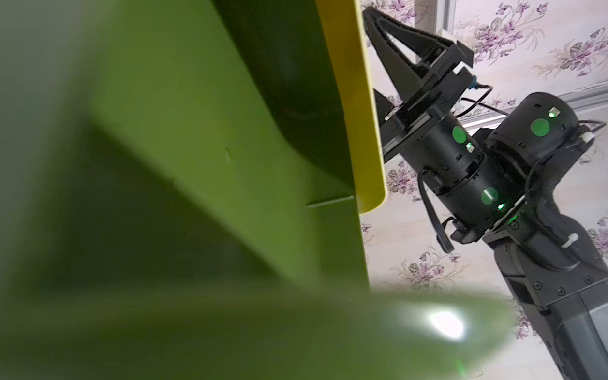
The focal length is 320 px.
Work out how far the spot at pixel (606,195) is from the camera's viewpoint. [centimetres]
About 67.5 centimetres.
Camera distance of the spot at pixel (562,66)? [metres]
0.692 metres from the camera.
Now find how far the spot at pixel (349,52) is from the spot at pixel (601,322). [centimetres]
Somewhere around 27.0 centimetres.
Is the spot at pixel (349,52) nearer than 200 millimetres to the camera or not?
Yes.
